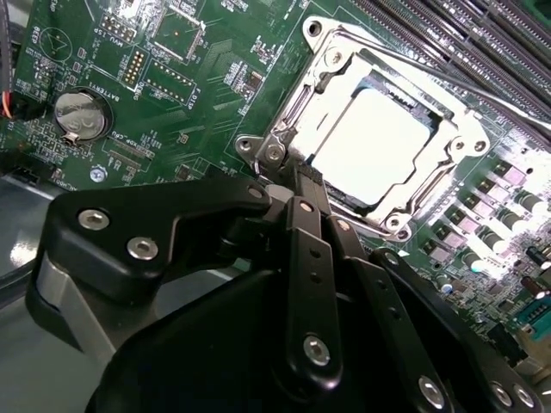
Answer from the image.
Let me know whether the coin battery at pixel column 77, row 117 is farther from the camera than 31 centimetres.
No.
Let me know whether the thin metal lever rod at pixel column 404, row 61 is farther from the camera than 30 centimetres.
No.
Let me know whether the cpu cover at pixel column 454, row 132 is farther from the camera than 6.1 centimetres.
Yes.
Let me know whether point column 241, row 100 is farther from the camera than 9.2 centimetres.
Yes.
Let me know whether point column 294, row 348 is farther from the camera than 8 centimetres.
No.
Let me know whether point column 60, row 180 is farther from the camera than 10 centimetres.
Yes.
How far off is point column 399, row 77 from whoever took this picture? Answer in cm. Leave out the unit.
14.1
